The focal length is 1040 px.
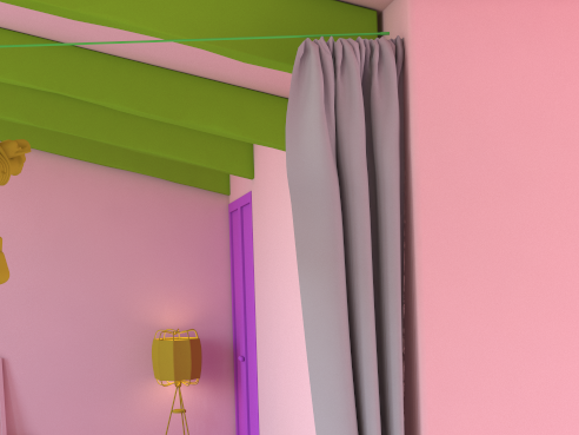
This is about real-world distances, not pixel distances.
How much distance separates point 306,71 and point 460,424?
1280 millimetres

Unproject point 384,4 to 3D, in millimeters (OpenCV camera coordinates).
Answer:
(330, -748, 3756)

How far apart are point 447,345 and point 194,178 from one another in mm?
5998

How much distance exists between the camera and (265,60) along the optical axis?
3.79m

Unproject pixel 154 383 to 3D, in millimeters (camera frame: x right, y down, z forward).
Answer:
(-1210, 1491, 9264)

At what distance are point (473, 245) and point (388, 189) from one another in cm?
34

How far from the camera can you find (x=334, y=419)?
3.52m

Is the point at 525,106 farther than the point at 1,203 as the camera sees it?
No

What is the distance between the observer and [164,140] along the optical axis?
751cm

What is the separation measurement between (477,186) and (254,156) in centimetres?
414

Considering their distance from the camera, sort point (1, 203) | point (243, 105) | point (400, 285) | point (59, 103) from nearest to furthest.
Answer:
point (400, 285) → point (243, 105) → point (59, 103) → point (1, 203)

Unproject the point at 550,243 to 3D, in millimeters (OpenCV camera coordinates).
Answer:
(862, 88, 3546)

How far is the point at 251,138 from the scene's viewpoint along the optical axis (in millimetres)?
5765

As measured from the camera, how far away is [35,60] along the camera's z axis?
5601 mm

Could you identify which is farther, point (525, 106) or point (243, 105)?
point (243, 105)

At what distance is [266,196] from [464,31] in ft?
11.7

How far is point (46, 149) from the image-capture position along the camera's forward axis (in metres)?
9.08

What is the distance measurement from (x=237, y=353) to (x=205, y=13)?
231 inches

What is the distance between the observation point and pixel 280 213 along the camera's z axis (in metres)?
6.39

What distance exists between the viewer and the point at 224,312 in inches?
370

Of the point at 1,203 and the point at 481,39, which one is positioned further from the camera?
the point at 1,203

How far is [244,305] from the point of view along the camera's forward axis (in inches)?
334

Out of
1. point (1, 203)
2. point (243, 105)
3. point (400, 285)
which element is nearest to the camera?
point (400, 285)
